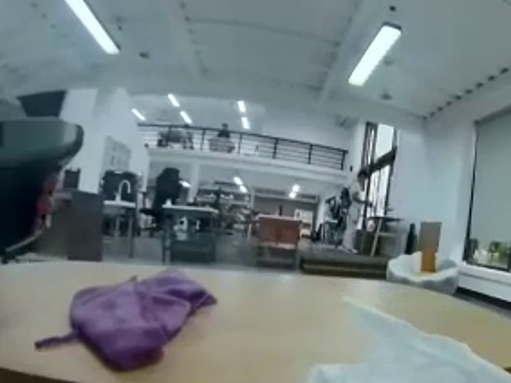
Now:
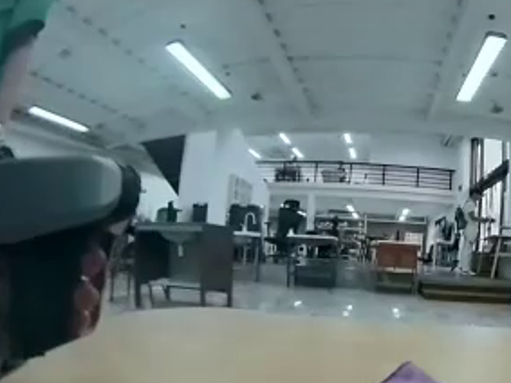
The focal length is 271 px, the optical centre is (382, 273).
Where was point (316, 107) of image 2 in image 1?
[207, 71]
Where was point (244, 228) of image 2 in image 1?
[117, 197]
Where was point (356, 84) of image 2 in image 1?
[252, 52]
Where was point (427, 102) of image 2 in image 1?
[320, 80]
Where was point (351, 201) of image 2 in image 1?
[238, 173]
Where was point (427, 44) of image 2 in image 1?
[326, 24]
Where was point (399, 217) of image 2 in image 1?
[290, 193]
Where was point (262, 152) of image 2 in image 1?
[147, 114]
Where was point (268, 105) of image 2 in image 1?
[156, 65]
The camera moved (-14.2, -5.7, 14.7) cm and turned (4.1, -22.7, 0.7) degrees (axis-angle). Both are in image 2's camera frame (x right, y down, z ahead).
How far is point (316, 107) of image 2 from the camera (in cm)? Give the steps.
Match in image 1: (207, 71)
Lens distortion: too large to triangulate
Depth by eye: about 395.3 cm
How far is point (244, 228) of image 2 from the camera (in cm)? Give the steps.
Match in image 1: (117, 197)
Lens distortion: too large to triangulate
Depth by eye: about 412.0 cm
